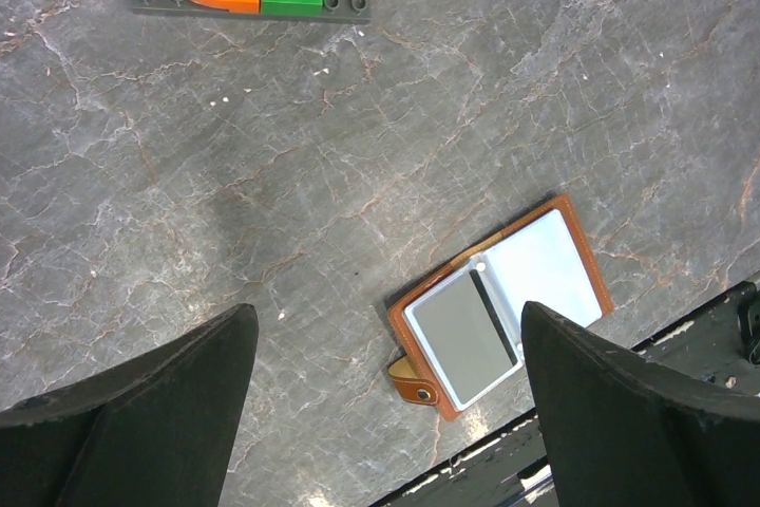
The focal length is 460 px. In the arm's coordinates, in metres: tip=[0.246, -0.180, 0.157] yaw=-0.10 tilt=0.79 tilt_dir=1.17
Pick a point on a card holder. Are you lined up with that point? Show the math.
Card holder: pixel (418, 386)
Where the gripper would land if it went straight down: (321, 253)
Gap right in the picture ~ 0.061 m
Gap up in the picture ~ -0.091 m
Picture right, in the arm's axes = (cos(yaw), sin(yaw)) = (cos(-0.10), sin(-0.10)) = (0.995, -0.100)
Picture up, in the arm's axes = (-sin(yaw), cos(yaw)) = (0.100, 0.995)
Move = gap right * picture right + gap up * picture up = 0.061 * (0.995, -0.100) + (-0.091) * (0.100, 0.995) = (0.052, -0.097) m
New position = tip + move = (0.246, -0.180) + (0.052, -0.097) = (0.298, -0.277) m
Length of the move = sqrt(0.052**2 + (-0.097)**2) = 0.110 m
Lined up (within 0.02 m)? 0.110 >= 0.02, so no
